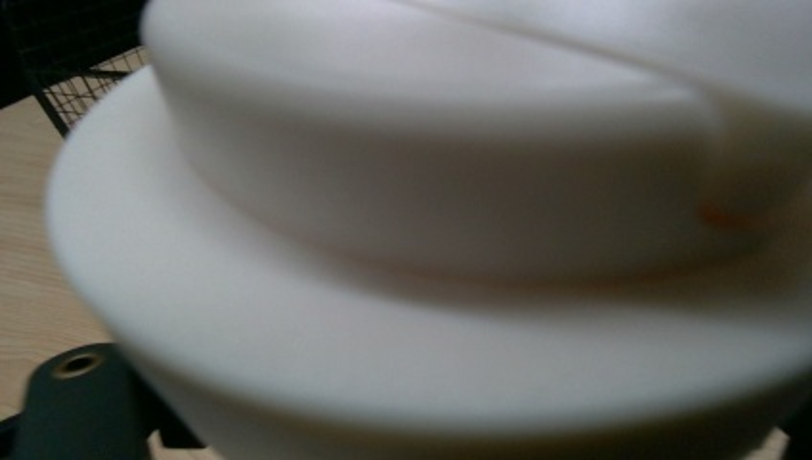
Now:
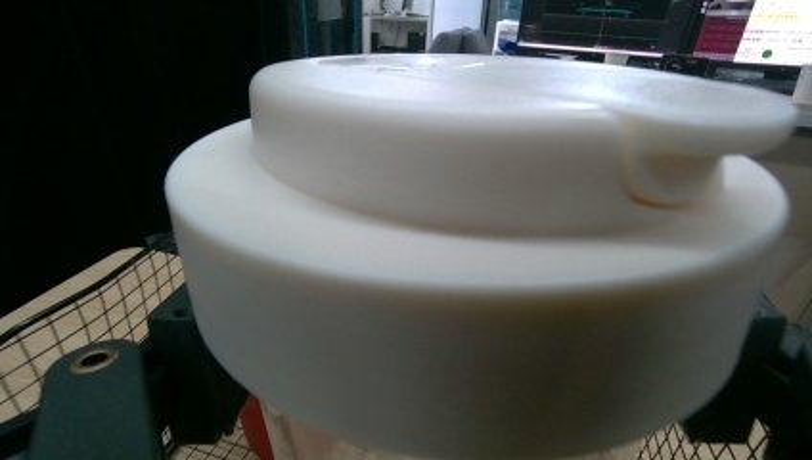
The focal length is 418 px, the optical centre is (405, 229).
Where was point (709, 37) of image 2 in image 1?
out of view
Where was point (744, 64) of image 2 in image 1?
out of view
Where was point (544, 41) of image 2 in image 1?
out of view
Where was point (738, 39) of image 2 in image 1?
out of view
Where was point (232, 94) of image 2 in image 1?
out of view
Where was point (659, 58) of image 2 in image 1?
out of view
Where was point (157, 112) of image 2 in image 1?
out of view
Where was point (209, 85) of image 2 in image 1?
out of view
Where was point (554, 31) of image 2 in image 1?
out of view
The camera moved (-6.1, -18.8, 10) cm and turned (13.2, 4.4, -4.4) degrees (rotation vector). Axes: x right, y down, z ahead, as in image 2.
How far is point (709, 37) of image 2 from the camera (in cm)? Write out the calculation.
Same point in image 1: out of view, so can't triangulate
Depth: about 161.9 cm
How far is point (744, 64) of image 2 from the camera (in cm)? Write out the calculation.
Same point in image 1: out of view, so can't triangulate
Depth: about 158.7 cm
